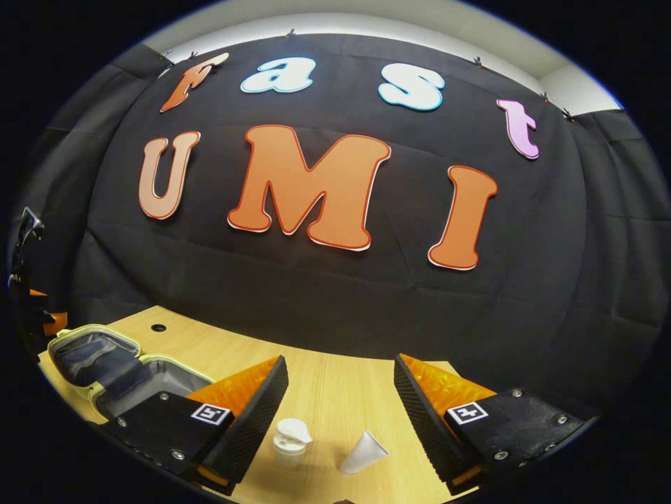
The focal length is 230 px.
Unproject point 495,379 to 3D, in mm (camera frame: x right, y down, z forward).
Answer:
(642, 572, 602)

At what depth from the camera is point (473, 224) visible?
1.673 feet

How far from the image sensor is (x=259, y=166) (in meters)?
0.490

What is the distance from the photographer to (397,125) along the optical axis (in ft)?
1.570

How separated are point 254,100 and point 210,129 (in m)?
0.157

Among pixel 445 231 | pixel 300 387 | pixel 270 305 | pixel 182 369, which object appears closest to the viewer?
pixel 182 369

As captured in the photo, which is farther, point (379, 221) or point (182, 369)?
point (379, 221)

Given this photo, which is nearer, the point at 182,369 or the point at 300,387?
the point at 182,369

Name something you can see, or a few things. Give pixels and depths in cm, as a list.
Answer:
- desk (336, 394): 44.0 cm

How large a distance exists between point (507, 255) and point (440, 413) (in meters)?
0.644

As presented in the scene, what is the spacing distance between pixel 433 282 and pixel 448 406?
1.680ft

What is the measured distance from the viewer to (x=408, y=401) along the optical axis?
9.7 cm

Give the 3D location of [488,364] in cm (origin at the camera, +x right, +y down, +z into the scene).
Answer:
(55.2, 45.5, 58.8)

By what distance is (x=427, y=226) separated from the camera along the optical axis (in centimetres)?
51.4

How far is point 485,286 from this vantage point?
0.537 m

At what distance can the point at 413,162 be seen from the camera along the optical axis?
19.30 inches

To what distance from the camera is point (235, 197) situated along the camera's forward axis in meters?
0.508

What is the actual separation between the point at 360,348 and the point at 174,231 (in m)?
0.662
